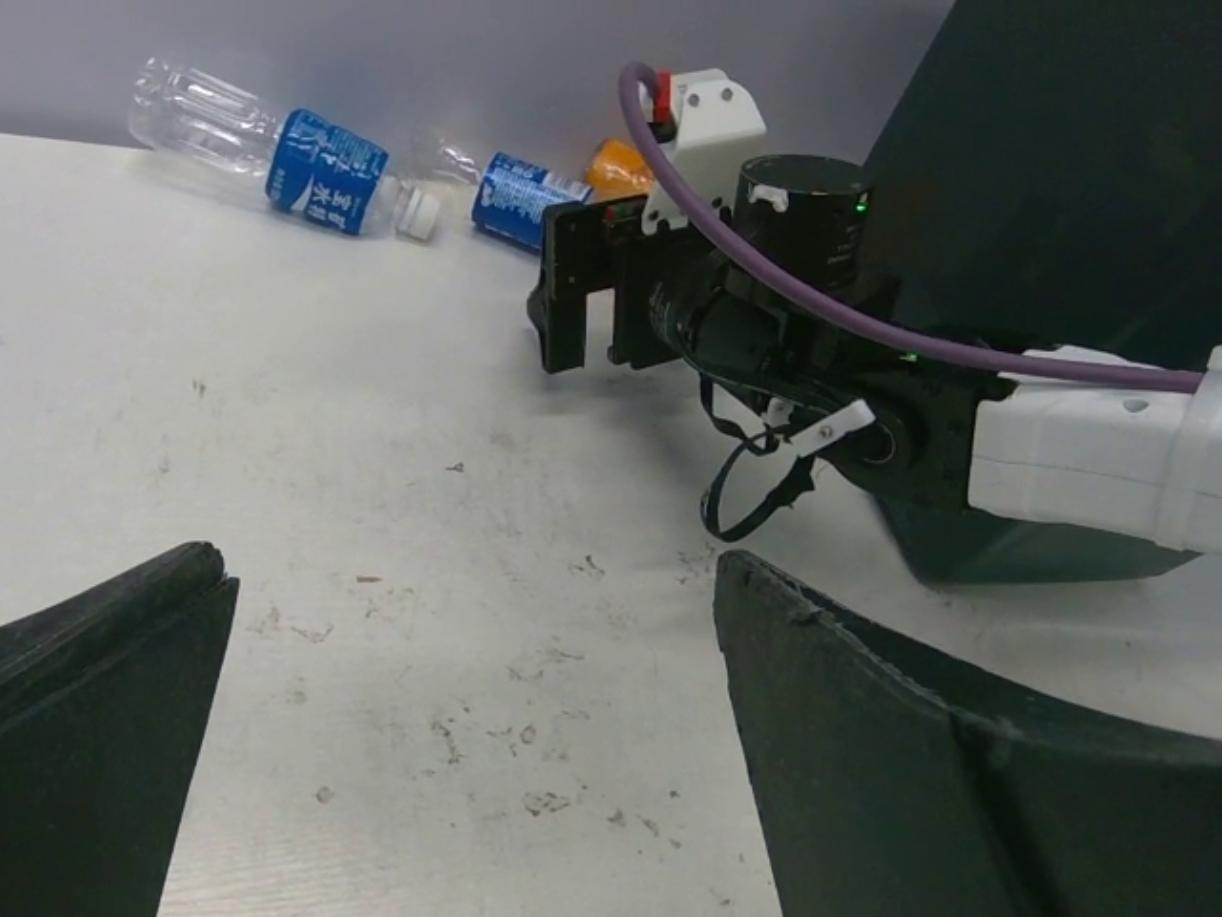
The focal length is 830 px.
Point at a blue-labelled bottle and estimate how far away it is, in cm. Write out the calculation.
Location: (300, 167)
Edge pixels: (134, 104), (437, 217)
Size in pixels = sqrt((437 - 134)^2 + (217 - 104)^2) = 323 px
Actual size ≈ 21.1 cm
Depth = focal length * actual size / size in pixels = 830 * 21.1 / 323 = 54.2 cm
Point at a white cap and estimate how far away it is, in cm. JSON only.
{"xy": [419, 218], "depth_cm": 59.4}
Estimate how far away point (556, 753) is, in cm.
39.8
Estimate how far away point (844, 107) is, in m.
0.661
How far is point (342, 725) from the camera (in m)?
0.381
